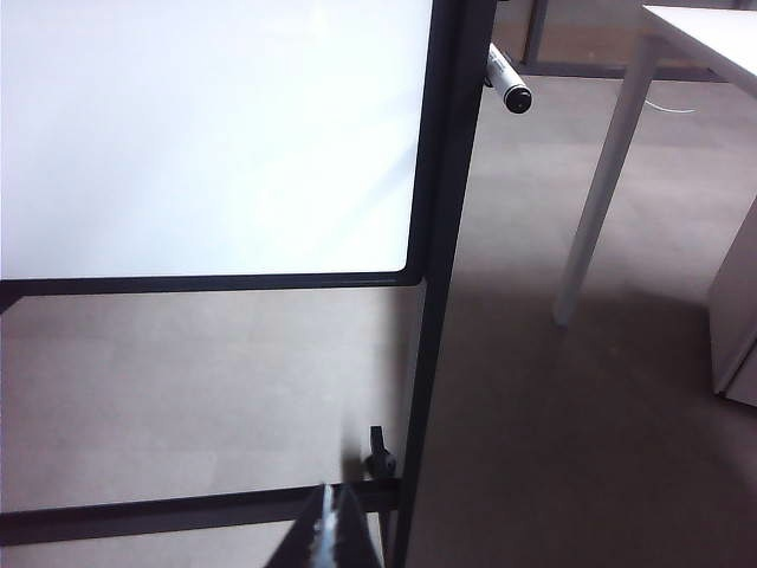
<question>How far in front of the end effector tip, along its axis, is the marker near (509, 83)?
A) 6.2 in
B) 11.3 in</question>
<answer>B</answer>
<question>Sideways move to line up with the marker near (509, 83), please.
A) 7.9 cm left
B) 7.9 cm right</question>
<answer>B</answer>
